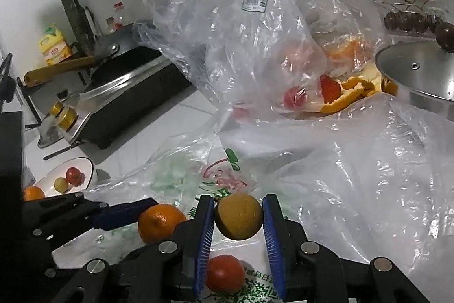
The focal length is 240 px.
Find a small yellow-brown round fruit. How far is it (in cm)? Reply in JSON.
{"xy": [239, 211], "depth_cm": 11.2}
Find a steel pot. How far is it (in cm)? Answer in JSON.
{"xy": [438, 76], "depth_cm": 15.8}
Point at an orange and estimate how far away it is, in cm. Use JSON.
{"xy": [158, 222], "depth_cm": 17.3}
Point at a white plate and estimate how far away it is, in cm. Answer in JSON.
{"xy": [86, 166], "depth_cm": 30.3}
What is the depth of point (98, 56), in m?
0.475
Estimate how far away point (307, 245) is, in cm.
7.8
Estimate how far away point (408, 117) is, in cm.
10.5
